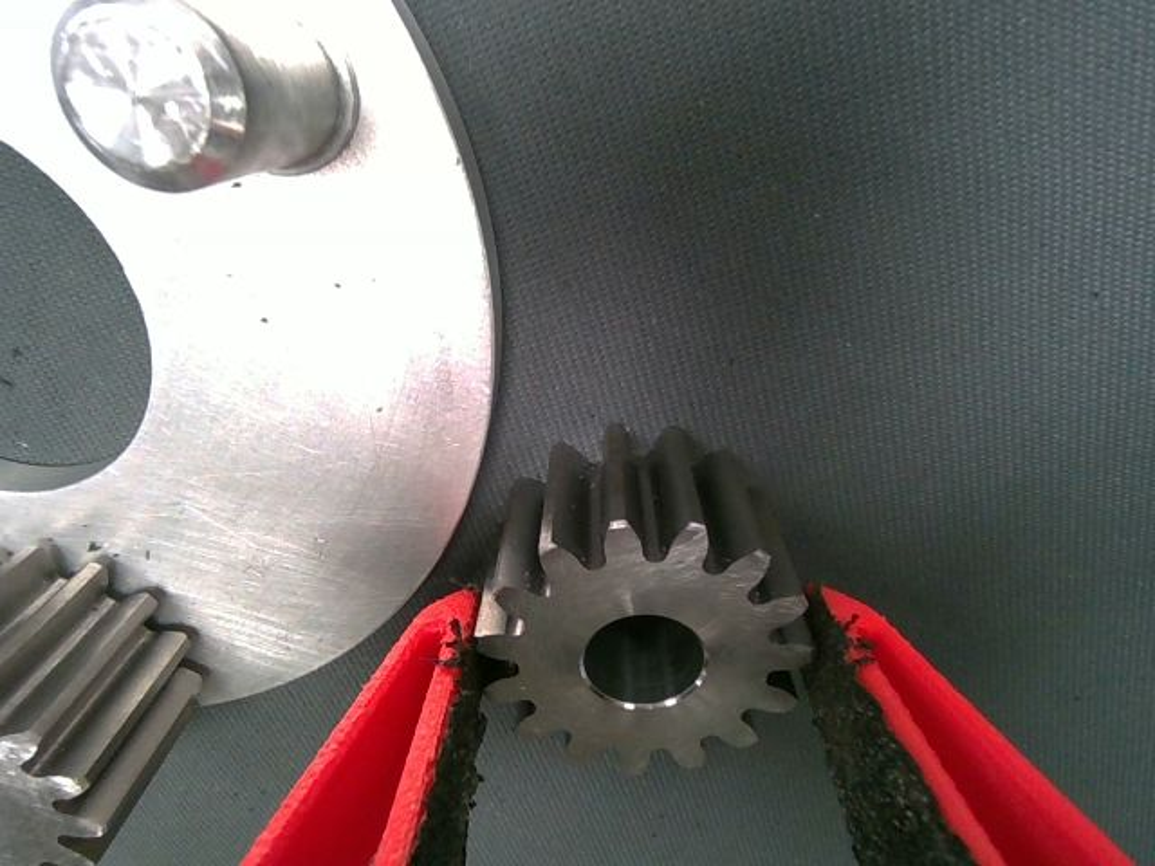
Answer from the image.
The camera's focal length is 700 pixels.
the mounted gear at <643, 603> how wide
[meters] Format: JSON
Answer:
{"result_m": 0.039}
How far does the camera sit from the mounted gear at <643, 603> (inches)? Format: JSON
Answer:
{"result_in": 3.1}
